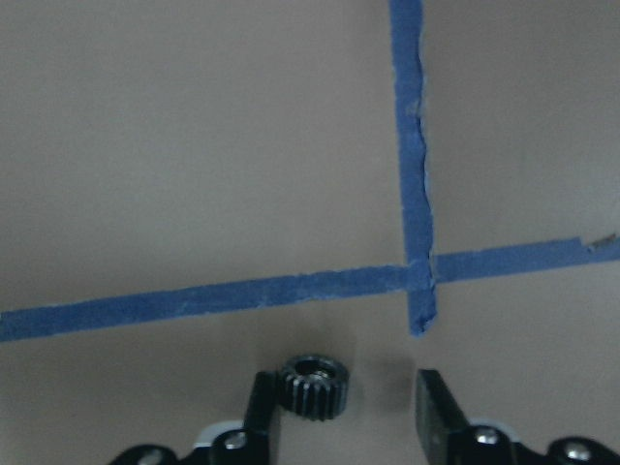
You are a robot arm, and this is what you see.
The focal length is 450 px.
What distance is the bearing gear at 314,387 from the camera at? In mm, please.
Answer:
140 millimeters
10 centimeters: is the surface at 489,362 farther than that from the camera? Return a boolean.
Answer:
true
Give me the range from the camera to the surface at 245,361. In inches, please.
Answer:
6 inches
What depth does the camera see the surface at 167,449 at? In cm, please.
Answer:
11 centimeters
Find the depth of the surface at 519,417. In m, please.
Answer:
0.16 meters
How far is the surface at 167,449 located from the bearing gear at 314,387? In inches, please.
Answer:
2 inches
